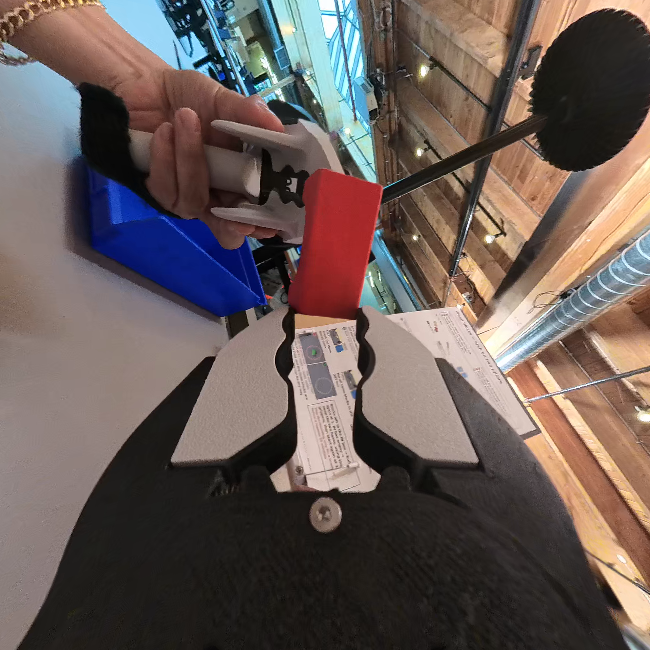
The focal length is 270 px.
From where this photo was taken, how far away is the spot at pixel (x=517, y=206)? Report lengths in metres. Tell me briefly.
Answer: The estimated depth of the spot at pixel (x=517, y=206) from the camera is 3.34 m.
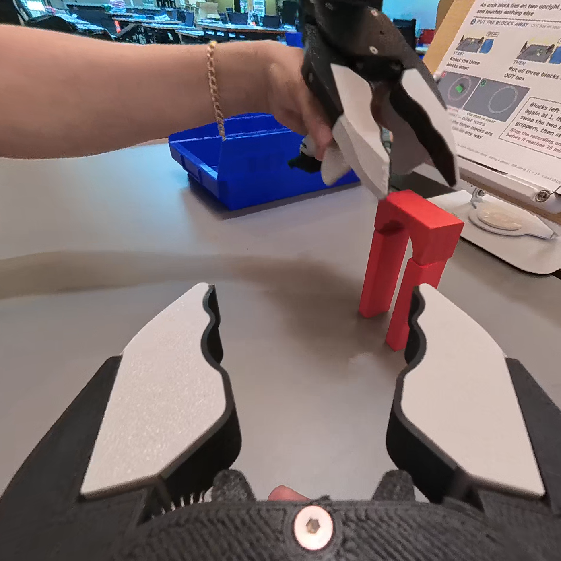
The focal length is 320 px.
From where this photo was taken, how far away is the document stand near (x=554, y=208)? Report lengths in metres. Tell me briefly.
Answer: The estimated depth of the document stand near (x=554, y=208) from the camera is 0.29 m.
